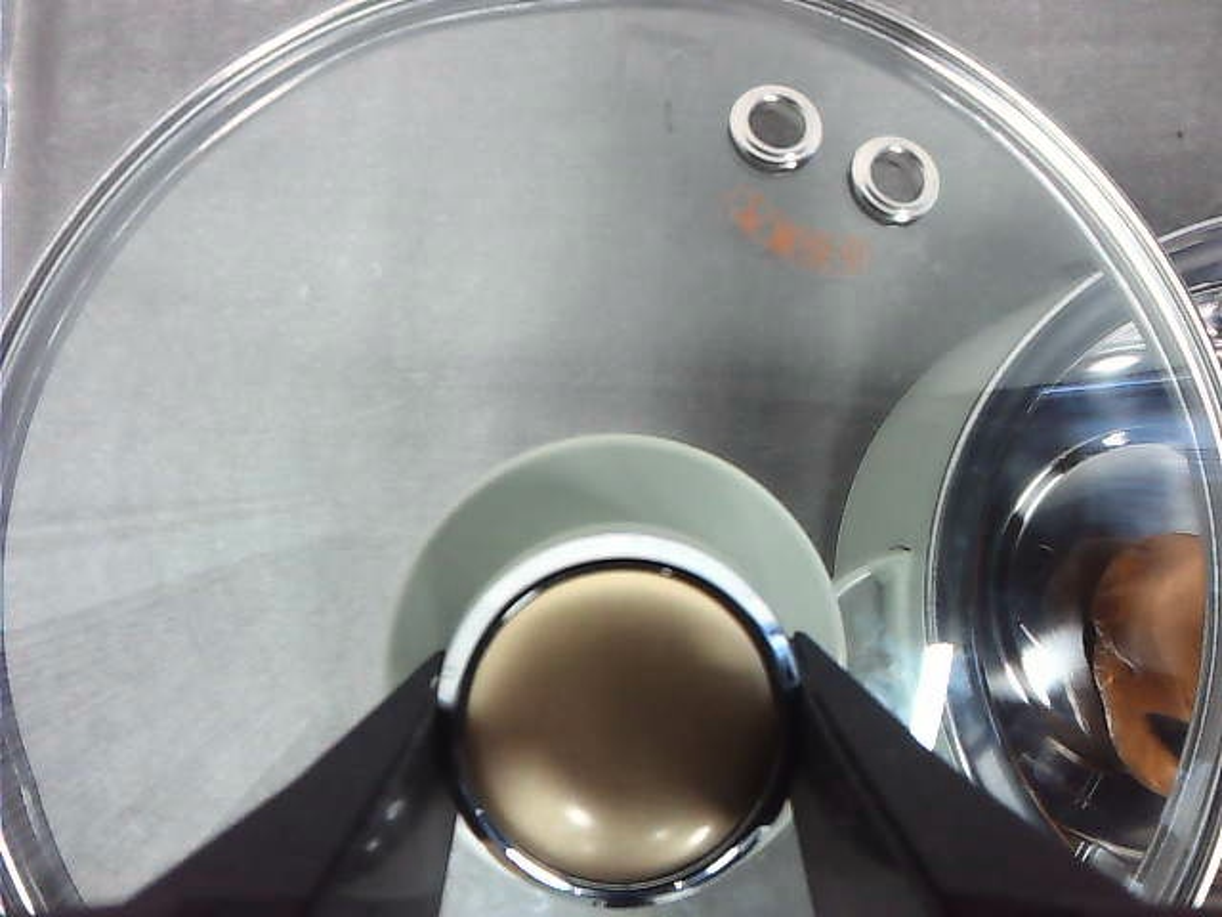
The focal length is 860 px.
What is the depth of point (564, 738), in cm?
10.3
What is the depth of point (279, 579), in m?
0.404
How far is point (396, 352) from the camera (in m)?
0.415
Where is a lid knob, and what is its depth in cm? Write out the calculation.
Pixel: (623, 715)
Edge pixels: (437, 703), (790, 734)
Span in pixels = sqrt((790 - 437)^2 + (734 - 703)^2) = 354 px
True span: about 4.3 cm
Depth = focal length * true span / span in pixels = 860 * 4.3 / 354 = 10.4 cm
